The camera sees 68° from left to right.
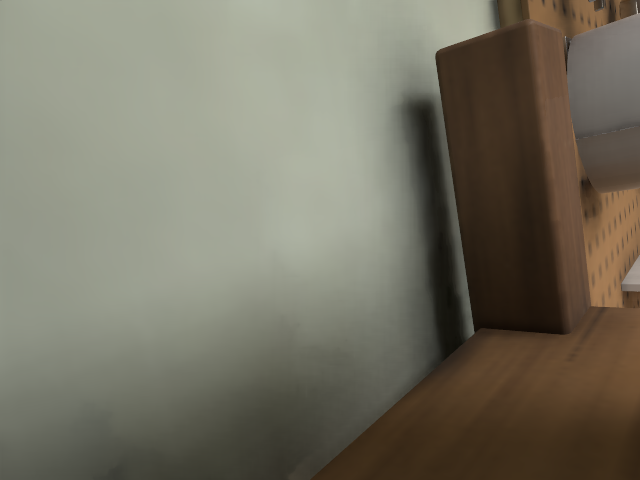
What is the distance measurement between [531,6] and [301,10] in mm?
190

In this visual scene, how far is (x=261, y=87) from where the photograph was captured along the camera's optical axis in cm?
15.2

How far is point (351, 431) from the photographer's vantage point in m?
0.18

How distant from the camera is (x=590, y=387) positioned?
0.15 meters

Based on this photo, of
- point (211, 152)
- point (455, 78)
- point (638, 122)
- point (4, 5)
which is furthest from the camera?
point (638, 122)

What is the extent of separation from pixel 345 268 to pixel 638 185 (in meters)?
0.25

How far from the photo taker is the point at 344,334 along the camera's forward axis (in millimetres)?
178

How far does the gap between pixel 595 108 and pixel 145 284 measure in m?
0.29

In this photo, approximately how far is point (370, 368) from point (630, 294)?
0.41 m

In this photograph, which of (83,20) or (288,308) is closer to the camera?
(83,20)

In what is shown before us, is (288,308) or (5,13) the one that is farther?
(288,308)

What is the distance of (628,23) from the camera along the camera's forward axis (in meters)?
0.30

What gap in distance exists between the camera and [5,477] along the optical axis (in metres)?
0.10

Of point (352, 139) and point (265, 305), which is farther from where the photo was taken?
point (352, 139)

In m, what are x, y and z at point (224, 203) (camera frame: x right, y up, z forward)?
(-0.028, 0.011, 0.139)

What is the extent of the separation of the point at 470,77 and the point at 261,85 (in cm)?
8.7

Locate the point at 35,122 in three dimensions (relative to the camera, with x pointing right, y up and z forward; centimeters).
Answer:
(-6.2, 2.5, 10.3)

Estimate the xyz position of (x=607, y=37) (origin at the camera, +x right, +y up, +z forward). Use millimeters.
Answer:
(181, 128, 300)

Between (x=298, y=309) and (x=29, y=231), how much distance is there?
8.4 cm

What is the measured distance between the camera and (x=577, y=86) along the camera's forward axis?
0.989 feet

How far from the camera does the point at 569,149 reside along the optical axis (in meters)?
0.20

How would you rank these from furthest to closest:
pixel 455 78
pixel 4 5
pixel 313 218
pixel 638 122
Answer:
pixel 638 122 > pixel 455 78 > pixel 313 218 > pixel 4 5

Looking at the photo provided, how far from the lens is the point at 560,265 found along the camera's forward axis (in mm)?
183
